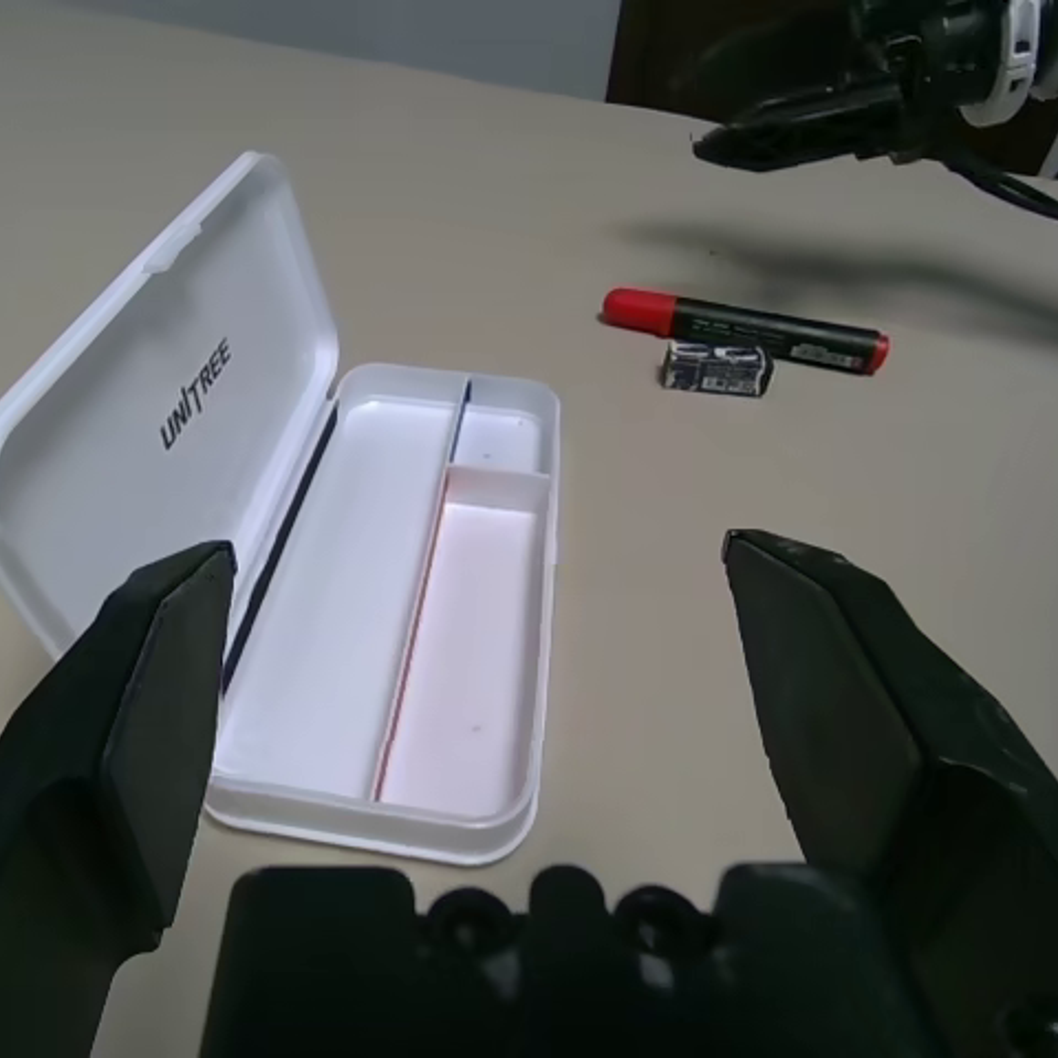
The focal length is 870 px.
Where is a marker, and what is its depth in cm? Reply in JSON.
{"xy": [854, 351], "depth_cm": 38.0}
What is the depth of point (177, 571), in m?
0.105
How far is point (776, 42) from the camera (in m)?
0.379
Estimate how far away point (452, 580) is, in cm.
26.6
